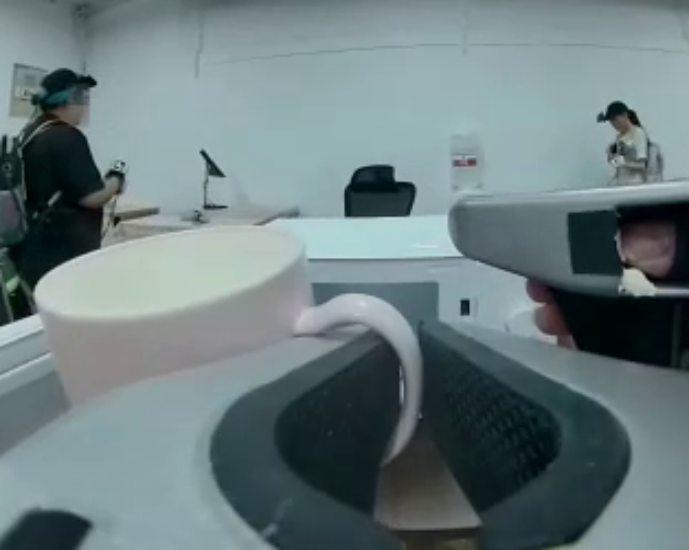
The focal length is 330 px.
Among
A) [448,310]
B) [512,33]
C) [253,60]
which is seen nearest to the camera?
[448,310]

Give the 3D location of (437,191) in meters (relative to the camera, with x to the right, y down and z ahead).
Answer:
(0.775, -0.675, 2.639)

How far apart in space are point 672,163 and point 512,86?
179.8cm

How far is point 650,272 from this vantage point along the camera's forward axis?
0.272ft

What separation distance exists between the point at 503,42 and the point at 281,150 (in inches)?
86.72

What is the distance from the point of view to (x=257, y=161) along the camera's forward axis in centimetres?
290.0

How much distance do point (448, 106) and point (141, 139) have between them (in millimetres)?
3111

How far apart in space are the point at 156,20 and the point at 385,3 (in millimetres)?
2484

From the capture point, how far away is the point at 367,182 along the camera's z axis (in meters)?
2.02

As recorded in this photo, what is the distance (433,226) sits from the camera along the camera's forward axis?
20.80 inches

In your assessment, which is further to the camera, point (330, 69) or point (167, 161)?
point (167, 161)

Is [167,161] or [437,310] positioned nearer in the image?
[437,310]

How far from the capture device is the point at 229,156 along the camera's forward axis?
2947 millimetres

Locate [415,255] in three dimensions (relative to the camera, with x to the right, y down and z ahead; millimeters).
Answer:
(84, -22, 396)

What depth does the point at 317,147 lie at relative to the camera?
2745 mm

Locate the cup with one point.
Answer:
[170, 307]

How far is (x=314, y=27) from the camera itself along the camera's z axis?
2.40 meters

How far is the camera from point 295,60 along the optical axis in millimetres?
2532
